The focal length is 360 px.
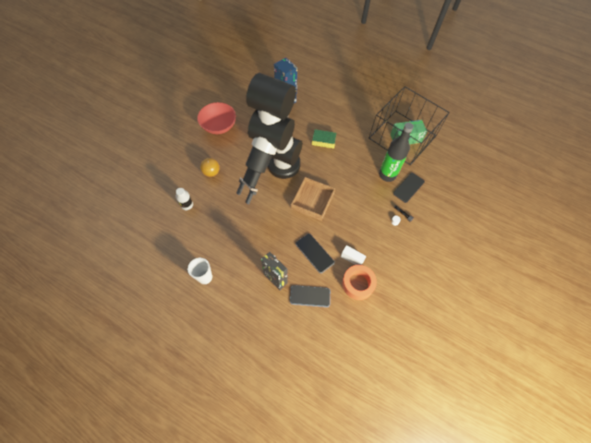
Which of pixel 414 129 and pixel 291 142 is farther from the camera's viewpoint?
pixel 414 129

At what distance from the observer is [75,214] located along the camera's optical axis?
4.655ft

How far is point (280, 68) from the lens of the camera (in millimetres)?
1519

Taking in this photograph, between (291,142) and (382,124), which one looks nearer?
(291,142)

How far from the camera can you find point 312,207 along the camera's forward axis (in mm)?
1451

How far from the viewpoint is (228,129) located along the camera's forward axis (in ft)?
5.151

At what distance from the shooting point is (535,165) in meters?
1.567

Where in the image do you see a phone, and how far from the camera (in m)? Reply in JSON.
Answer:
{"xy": [315, 253], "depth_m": 1.358}

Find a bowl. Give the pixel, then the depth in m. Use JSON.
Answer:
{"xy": [216, 117], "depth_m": 1.643}

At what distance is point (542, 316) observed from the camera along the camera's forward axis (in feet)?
4.196

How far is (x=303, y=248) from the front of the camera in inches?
53.75

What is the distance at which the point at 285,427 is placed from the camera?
1111 mm

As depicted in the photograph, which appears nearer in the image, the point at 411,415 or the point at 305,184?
the point at 411,415

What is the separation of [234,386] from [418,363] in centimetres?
60.8

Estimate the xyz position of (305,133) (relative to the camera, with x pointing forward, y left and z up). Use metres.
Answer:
(1.620, -0.043, 0.393)

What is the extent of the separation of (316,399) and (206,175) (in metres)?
0.926

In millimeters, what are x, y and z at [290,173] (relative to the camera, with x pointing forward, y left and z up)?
(1484, 21, 198)

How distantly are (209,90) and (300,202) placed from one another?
2.431ft

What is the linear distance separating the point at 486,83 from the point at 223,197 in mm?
1389
